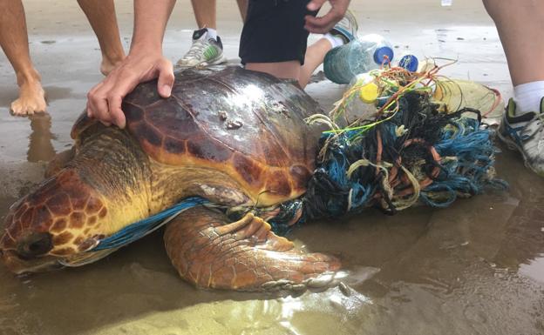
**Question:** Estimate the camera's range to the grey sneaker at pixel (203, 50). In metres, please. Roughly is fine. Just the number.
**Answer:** 2.4

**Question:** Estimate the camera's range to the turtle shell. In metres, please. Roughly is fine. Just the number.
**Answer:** 1.4

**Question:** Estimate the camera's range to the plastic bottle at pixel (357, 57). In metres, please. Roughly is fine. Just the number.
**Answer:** 2.0

